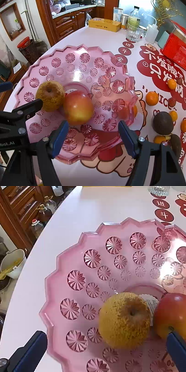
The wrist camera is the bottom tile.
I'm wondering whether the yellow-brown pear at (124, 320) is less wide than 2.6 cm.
no
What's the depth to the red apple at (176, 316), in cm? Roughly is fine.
16 cm
